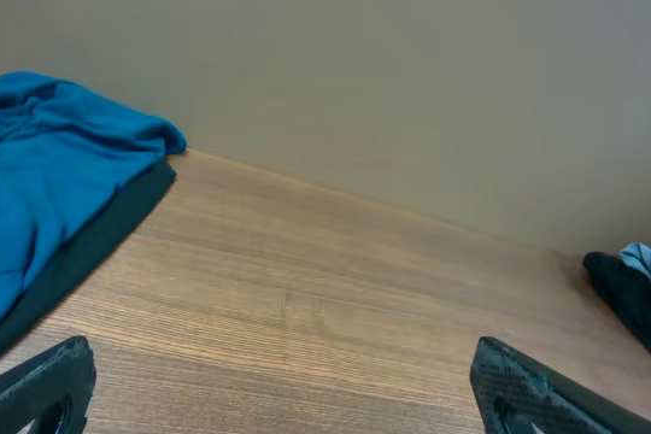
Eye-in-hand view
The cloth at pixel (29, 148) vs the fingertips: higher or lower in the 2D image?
Higher
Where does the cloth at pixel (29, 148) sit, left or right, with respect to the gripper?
Left
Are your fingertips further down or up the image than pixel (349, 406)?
Up
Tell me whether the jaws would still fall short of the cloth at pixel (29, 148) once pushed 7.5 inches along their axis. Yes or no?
Yes
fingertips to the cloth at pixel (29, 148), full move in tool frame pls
10.5 inches to the left, 1.6 inches down and 12.7 inches forward
